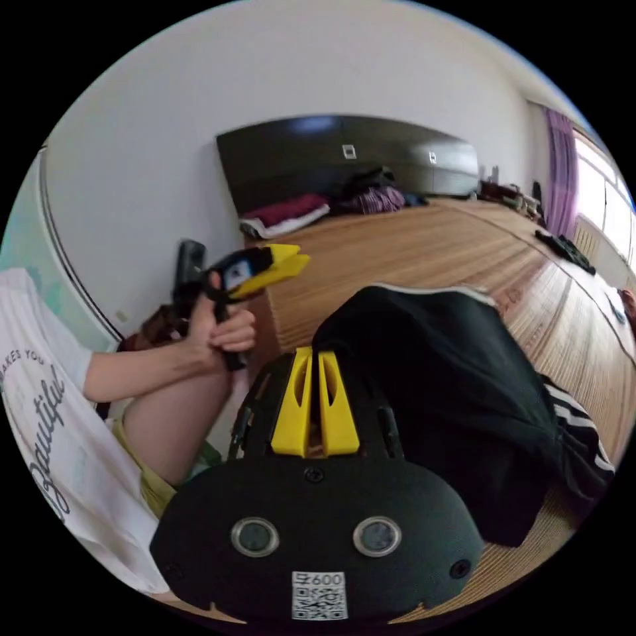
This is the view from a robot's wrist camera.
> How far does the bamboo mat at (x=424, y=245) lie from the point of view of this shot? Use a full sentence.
In camera coordinates, the bamboo mat at (x=424, y=245) has a depth of 511 mm.
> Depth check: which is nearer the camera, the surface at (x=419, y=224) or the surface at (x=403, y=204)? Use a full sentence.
Of the surface at (x=419, y=224) and the surface at (x=403, y=204), the one in front from the camera's view is the surface at (x=419, y=224).
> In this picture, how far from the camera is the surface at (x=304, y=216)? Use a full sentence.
Along the camera's viewing axis, the surface at (x=304, y=216) is 743 mm out.
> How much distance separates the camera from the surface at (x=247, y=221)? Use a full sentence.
The z-distance from the camera to the surface at (x=247, y=221) is 808 mm.
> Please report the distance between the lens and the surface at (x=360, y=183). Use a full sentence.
The range from the camera to the surface at (x=360, y=183) is 803 mm.
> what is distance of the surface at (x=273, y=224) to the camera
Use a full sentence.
The camera is separated from the surface at (x=273, y=224) by 690 mm.
